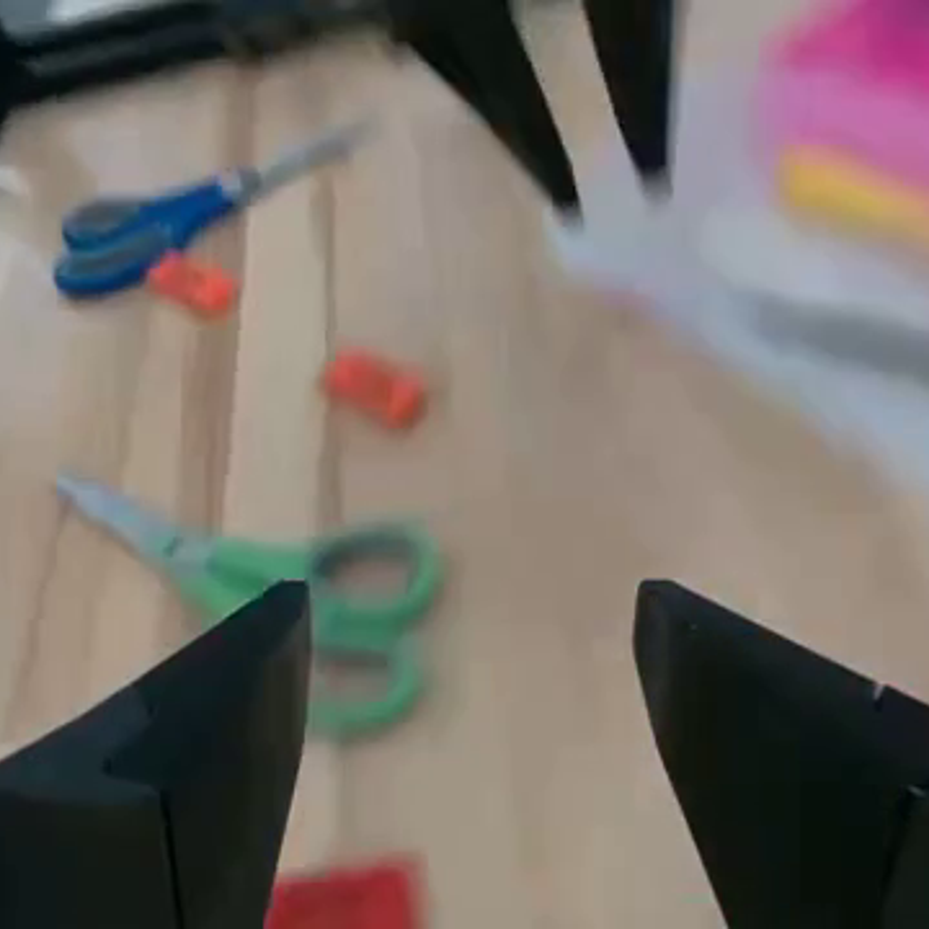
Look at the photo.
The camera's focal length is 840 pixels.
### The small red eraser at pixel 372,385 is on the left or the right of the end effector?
left

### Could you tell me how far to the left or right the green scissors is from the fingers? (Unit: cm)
left 7.1 centimeters

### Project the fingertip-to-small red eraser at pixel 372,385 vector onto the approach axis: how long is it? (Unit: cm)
23.5 centimeters

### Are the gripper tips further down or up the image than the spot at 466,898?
up

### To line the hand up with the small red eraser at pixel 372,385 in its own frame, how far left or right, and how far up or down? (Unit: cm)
left 1.9 centimeters, down 3.3 centimeters

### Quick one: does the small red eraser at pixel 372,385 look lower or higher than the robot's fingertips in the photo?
higher

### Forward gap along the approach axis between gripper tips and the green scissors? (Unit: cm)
17.2 centimeters

